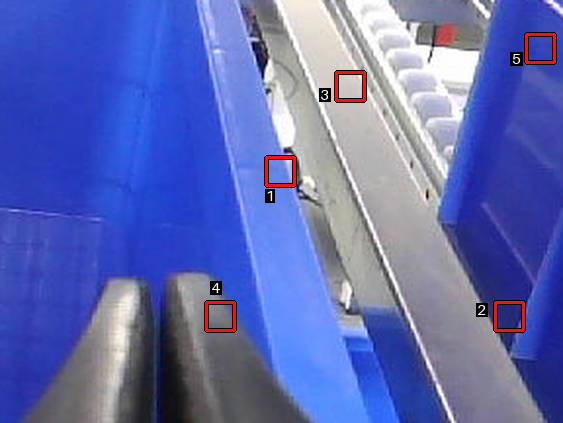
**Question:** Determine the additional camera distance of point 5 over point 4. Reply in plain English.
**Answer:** 33.7 centimetres, approximately.

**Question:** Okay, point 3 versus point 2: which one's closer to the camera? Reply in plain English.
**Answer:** The nearer one is point 2.

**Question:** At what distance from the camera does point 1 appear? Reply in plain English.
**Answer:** About 24.4 centimetres from the camera.

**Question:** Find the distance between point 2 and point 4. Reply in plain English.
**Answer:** Around 38.3 centimetres.

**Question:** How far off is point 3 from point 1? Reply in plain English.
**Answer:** Best guess: 36.4 centimetres.

